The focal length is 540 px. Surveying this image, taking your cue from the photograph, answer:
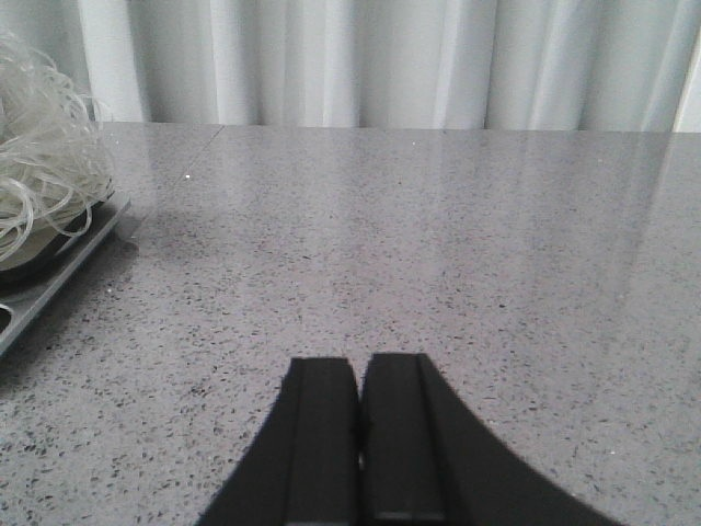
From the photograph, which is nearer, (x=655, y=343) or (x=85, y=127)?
(x=655, y=343)

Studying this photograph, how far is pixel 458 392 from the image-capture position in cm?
24.2

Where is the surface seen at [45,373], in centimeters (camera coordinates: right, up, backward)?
(-13.8, -5.6, -24.8)

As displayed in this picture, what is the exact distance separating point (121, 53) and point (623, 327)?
0.605 metres

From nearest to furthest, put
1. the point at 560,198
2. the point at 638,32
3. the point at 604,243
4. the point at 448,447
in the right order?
the point at 448,447 → the point at 604,243 → the point at 560,198 → the point at 638,32

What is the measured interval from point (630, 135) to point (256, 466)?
0.713 meters

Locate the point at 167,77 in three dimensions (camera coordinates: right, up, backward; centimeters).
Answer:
(-22.4, 21.6, -67.7)

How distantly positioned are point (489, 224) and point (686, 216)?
164 mm

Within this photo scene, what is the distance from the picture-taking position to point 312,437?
0.083 meters

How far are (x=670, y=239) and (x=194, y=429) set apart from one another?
0.355m

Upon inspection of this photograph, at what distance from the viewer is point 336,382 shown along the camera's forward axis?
98 mm

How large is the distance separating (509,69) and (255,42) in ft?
1.030

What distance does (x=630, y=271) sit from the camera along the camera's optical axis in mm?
352

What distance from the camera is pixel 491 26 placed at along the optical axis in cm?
64.9

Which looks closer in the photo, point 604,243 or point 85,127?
point 85,127

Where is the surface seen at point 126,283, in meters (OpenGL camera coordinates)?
(-0.131, -0.019, -0.321)

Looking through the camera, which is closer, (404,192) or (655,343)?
(655,343)

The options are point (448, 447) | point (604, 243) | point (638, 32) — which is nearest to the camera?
point (448, 447)

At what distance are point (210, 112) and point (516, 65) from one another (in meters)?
0.387

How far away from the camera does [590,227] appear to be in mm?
414

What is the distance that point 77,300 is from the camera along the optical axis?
30.3 cm

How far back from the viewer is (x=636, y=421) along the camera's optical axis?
0.759 ft

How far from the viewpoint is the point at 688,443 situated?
0.221m
